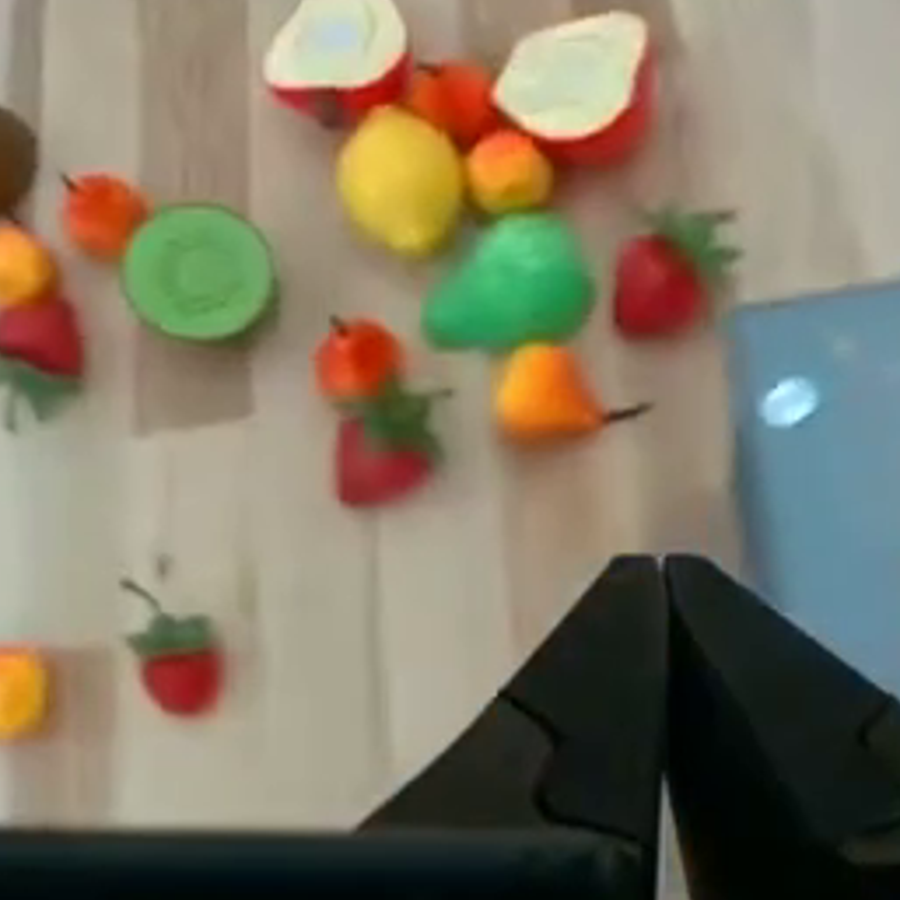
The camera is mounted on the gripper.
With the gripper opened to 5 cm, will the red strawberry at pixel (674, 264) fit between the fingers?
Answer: yes
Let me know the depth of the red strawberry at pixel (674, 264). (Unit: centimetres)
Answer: 37.0 cm
